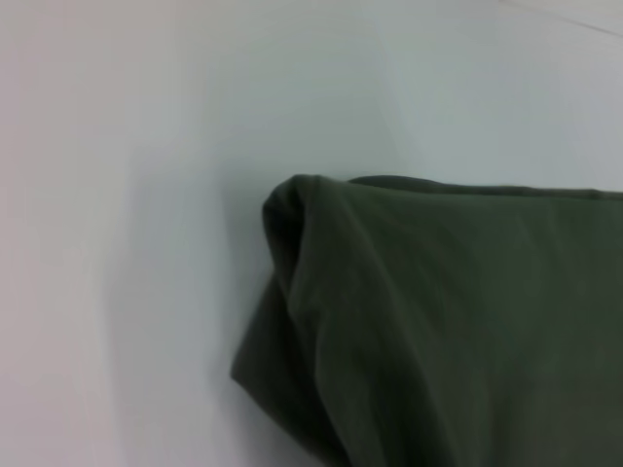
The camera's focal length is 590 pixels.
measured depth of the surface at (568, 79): 17 inches
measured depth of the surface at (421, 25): 15 inches
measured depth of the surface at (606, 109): 17 inches
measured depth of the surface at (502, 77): 16 inches
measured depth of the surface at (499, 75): 16 inches
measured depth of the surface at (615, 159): 16 inches
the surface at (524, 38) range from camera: 17 inches
